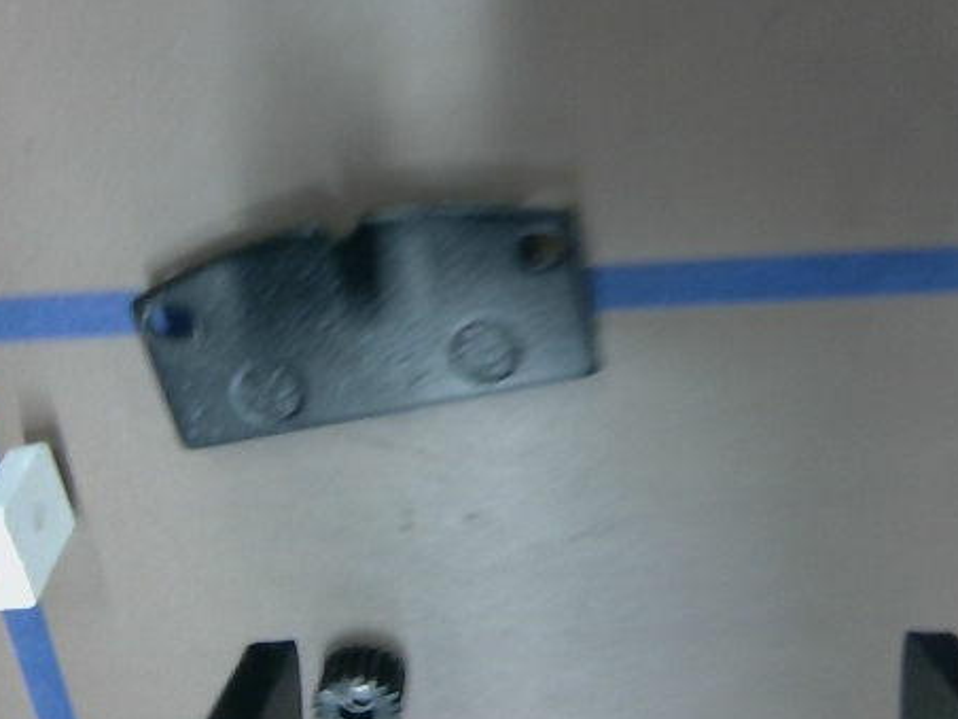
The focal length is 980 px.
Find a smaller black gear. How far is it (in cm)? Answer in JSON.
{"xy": [359, 694], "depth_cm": 26.3}
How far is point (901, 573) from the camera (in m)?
0.250
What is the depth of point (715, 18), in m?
0.206
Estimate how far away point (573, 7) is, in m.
0.207
